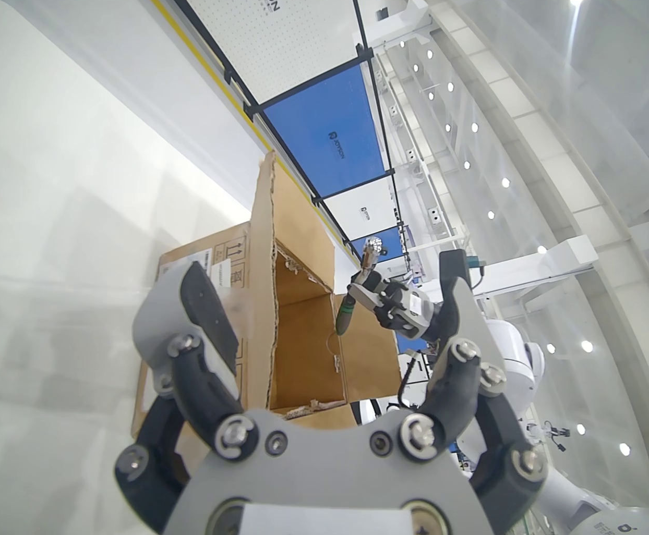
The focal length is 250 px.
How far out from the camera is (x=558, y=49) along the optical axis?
3574 mm

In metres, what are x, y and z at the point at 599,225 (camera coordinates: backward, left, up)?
(-3.666, -4.504, 0.698)

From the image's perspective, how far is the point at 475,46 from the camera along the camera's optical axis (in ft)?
16.51

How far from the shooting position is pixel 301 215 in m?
0.46

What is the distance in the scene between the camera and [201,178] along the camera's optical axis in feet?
1.61

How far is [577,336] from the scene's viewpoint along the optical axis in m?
4.35

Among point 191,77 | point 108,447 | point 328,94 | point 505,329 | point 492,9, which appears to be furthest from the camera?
point 492,9

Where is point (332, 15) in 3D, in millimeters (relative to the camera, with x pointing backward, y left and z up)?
(-1660, -51, 1777)

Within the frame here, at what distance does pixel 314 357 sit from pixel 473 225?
6.69 m

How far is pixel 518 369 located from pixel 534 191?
19.213 ft

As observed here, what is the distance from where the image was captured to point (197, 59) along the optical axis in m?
1.70

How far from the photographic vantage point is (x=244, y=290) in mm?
266

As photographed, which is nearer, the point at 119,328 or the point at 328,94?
the point at 119,328

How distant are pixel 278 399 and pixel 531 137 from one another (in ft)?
19.71

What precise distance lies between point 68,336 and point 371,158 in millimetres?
3028

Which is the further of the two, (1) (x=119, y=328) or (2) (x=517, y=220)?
(2) (x=517, y=220)

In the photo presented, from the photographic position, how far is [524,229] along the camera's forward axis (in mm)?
4852

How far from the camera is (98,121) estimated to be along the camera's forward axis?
0.32 meters

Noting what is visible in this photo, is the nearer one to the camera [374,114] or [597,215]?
[374,114]

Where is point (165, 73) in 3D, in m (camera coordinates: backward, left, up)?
(-1.375, 0.918, 1.118)

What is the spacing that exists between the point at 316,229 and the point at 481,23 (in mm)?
7738

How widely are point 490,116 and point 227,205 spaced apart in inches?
261.82

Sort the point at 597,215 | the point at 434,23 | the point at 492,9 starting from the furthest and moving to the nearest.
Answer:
1. the point at 434,23
2. the point at 492,9
3. the point at 597,215
